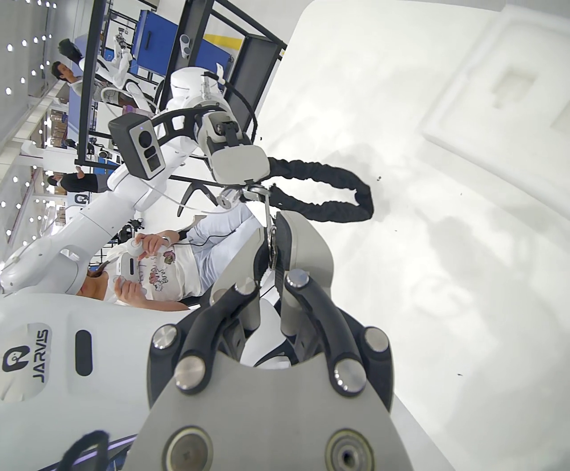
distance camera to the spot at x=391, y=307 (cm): 39.1
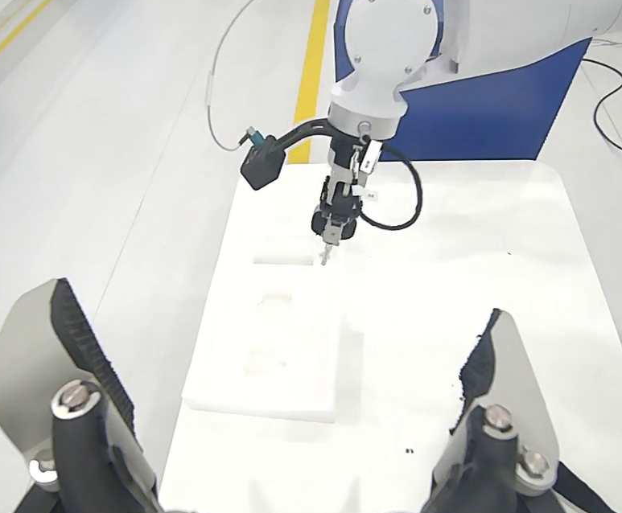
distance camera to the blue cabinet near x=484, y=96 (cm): 72.5
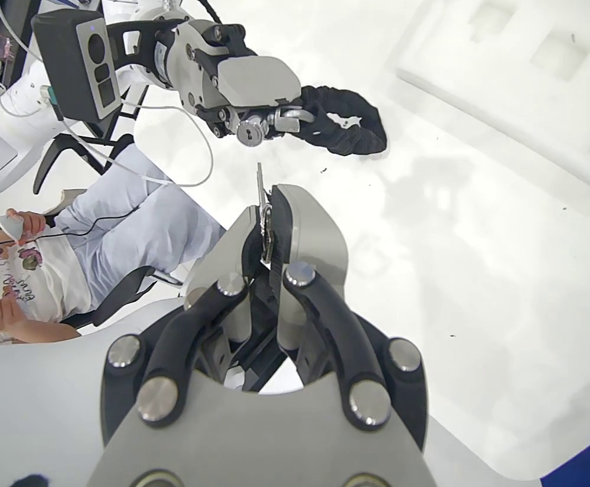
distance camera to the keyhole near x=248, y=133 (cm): 16.8
